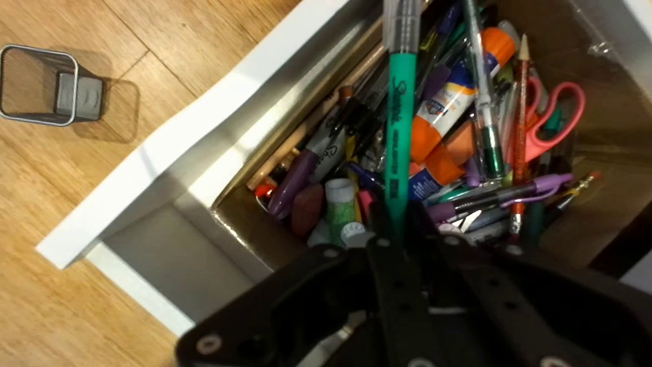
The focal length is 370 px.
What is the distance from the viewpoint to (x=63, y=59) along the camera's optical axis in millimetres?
591

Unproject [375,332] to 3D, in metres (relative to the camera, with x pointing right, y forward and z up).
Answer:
(0.011, 0.088, -0.035)

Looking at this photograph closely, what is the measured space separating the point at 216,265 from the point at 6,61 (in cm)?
57.8

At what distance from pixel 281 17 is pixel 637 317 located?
63.1cm

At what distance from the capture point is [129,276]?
19.5cm

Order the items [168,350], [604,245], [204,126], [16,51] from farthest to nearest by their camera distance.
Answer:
[168,350], [16,51], [604,245], [204,126]

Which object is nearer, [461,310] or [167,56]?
[461,310]

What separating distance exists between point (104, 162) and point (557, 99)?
0.645 meters

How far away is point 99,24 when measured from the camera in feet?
1.945

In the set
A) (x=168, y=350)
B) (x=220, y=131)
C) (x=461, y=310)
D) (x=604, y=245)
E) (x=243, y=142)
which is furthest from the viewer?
(x=168, y=350)

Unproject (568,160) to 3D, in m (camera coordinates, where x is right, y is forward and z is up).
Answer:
(0.179, 0.279, 0.019)

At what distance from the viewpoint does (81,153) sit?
0.617 meters

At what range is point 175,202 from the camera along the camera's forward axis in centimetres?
30.6

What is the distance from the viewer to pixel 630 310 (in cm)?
9.3

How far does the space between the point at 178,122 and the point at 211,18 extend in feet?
1.670

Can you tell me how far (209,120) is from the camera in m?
0.187

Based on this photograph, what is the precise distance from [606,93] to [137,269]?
30.6 centimetres

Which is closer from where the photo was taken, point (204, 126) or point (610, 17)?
point (204, 126)

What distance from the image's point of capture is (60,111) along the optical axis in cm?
60.2

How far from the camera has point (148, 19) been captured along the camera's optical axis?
59.9 cm

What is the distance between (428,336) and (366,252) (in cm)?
4.9

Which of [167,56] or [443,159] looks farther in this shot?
[167,56]

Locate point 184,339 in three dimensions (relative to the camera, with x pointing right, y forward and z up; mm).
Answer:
(-33, 85, -35)
